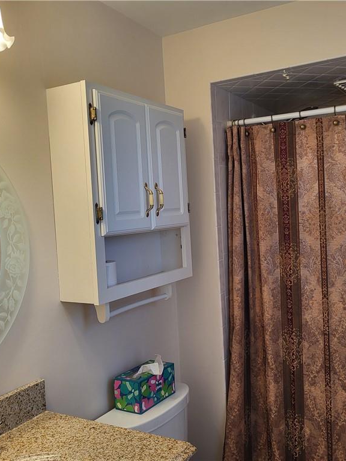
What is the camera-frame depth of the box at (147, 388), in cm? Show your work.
Edges: (112, 388), (175, 388)
Physical size parallel to the image plane: about 24.1 cm
Size in pixels = 175 - 112 = 63 px
Focal length: about 460 px
Distance from the camera = focal length * physical size / size in pixels = 460 * 24.1 / 63 = 176.0 cm
